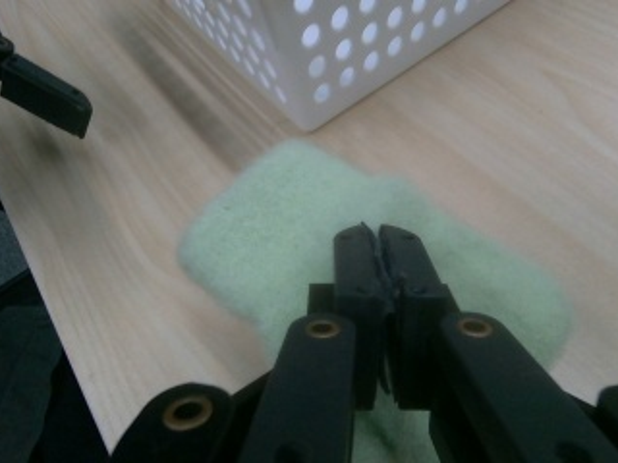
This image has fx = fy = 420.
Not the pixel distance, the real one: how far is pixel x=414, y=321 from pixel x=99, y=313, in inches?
Around 6.4in
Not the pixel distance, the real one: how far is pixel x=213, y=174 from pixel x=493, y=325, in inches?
Around 6.8in
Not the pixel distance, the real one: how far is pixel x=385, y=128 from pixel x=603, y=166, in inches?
Around 3.9in
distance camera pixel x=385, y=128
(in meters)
Around 0.209m
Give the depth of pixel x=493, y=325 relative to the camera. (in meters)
Around 0.069m
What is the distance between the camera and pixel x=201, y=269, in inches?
Around 7.1in
